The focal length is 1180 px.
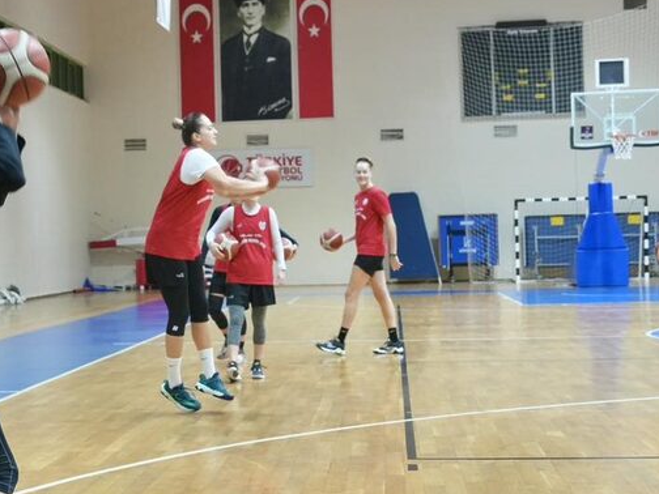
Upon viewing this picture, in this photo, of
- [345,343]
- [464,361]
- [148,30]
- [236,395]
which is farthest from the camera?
[148,30]

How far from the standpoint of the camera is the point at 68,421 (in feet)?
25.2

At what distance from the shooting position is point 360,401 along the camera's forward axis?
8429mm

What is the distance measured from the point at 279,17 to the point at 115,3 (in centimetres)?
404

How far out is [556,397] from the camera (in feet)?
27.8

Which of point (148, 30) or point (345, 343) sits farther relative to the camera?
point (148, 30)

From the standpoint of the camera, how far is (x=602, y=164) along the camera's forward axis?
23.4 m

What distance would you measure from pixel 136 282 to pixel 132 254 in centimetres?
81

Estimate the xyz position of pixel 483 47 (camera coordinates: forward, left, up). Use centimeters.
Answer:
(2742, -349, 453)

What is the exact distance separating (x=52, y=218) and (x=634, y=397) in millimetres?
18969

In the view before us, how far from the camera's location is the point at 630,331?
44.5ft

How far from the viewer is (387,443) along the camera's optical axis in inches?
264

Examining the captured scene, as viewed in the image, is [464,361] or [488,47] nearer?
[464,361]

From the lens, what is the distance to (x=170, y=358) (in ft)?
26.2

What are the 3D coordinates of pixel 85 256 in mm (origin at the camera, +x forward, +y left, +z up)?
(27856, 5823, -229)

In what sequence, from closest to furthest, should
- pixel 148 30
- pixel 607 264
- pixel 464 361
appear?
1. pixel 464 361
2. pixel 607 264
3. pixel 148 30

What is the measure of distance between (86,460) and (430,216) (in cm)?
2169

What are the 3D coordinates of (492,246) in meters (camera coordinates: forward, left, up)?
(27.53, -3.76, 0.00)

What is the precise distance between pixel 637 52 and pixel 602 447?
2164 cm

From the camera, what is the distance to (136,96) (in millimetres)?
28138

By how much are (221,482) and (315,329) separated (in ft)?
30.2

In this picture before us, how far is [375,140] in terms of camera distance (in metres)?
27.6
